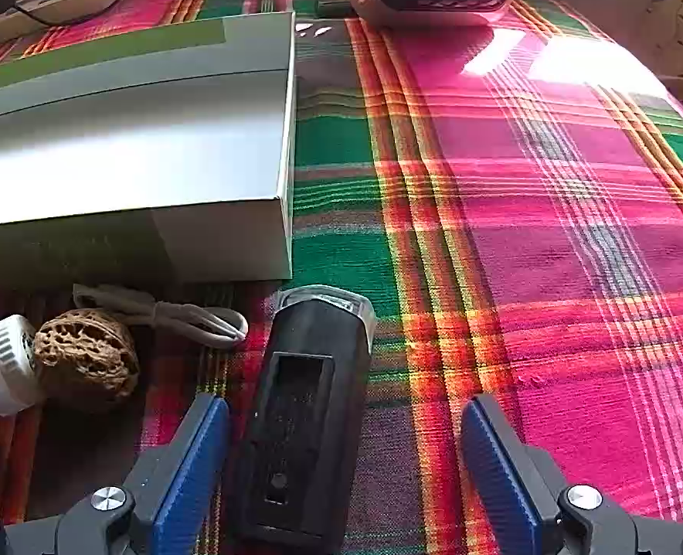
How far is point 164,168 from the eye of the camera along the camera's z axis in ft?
0.622

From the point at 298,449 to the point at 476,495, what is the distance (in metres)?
0.048

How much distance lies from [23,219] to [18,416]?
62 mm

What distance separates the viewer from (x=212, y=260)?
0.143 m

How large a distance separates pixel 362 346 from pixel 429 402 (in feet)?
0.082

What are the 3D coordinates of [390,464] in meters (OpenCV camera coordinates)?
(0.013, 0.048, 0.116)

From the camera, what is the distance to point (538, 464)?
3.27 inches

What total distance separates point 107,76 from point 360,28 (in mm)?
164

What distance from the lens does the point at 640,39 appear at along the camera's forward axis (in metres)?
0.510

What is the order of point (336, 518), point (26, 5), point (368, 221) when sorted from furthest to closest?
point (26, 5) > point (368, 221) > point (336, 518)

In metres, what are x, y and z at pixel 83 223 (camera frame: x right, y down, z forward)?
(-0.077, -0.016, 0.127)

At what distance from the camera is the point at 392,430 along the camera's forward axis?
4.81 inches

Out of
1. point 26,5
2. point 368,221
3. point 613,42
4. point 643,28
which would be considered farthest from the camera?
point 643,28

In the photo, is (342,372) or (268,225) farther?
(268,225)

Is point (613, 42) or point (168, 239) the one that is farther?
point (613, 42)

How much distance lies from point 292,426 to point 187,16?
1.116ft

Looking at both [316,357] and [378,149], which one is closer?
[316,357]

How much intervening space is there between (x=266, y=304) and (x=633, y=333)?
12.3cm

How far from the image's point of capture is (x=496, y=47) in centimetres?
27.5

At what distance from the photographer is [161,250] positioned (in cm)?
13.8

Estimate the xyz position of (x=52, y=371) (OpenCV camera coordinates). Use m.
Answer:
(-0.073, 0.024, 0.103)

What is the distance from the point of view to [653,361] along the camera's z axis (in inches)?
5.16

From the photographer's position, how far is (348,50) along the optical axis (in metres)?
0.264
